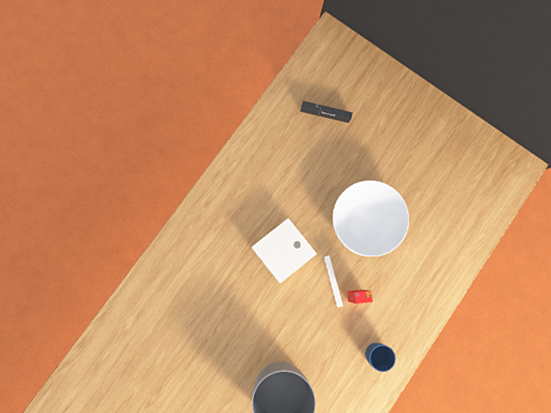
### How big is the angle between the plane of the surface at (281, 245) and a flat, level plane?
approx. 0 degrees

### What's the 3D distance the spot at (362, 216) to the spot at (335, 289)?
approx. 18.3 centimetres

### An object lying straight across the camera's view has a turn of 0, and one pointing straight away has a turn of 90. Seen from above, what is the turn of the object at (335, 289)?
approx. 75 degrees

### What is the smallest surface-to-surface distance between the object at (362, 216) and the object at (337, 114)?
approx. 15.8 centimetres

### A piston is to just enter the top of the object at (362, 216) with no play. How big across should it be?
approx. 16.6 centimetres

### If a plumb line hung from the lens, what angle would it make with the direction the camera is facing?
approx. 8 degrees

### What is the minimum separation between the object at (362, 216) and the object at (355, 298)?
approx. 7.4 centimetres

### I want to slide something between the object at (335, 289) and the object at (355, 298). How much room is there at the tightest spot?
approx. 1.5 centimetres

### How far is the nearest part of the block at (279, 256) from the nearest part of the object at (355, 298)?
approx. 11.2 centimetres

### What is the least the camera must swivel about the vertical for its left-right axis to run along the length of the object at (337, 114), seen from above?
approx. 13 degrees

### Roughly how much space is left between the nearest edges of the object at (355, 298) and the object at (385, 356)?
approx. 9.6 centimetres

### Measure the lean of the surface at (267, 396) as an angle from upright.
approx. 90 degrees

